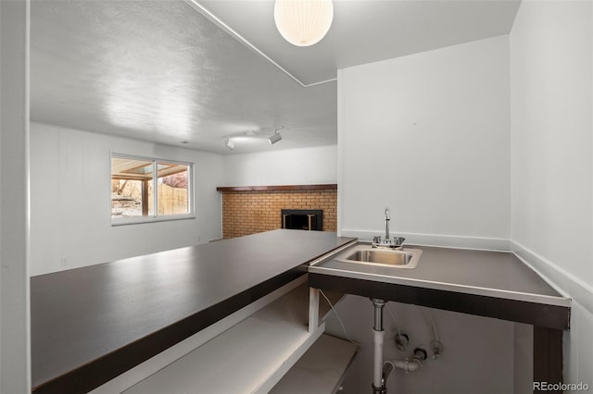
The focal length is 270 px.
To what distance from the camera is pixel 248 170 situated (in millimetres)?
6836

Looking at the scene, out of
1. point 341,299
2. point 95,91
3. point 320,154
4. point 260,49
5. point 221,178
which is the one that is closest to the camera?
point 341,299

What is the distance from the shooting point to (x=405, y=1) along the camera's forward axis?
1.34 meters

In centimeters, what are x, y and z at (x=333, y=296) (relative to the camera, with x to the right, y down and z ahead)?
(20, 54, 148)

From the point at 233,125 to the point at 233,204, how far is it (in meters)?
3.22

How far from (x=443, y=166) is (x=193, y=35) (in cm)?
177

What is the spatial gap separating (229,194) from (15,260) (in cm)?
685

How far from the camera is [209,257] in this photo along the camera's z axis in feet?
4.40

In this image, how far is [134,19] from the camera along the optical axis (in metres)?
1.57

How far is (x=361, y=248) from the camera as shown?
169 centimetres

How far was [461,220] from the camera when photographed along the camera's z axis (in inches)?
66.6

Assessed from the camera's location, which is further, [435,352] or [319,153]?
[319,153]

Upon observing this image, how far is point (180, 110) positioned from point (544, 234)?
3.44 m

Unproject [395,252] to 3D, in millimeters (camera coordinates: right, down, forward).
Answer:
(575, 321, 1600)

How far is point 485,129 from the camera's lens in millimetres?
1634

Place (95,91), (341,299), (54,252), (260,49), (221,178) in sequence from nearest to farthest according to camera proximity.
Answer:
(341,299) → (260,49) → (95,91) → (54,252) → (221,178)

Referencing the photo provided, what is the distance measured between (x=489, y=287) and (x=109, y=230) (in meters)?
5.50

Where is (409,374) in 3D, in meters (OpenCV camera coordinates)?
(0.71, 1.12, 1.73)

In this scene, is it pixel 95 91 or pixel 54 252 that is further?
pixel 54 252

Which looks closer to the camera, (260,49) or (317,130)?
(260,49)

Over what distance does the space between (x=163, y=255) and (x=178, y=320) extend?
85 cm

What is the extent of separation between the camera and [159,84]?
250 cm

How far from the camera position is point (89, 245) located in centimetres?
452
